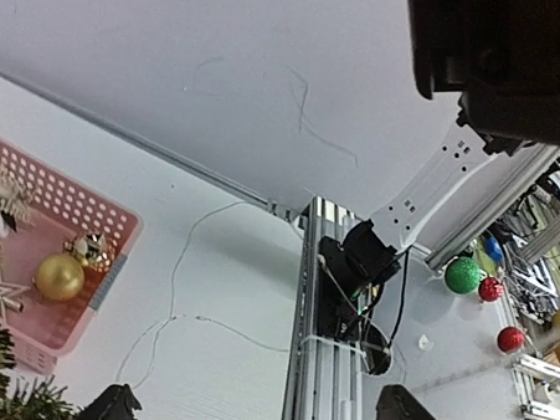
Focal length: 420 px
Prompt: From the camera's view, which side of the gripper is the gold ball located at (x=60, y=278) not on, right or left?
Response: Right.

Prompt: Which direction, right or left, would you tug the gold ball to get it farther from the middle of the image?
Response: Left.

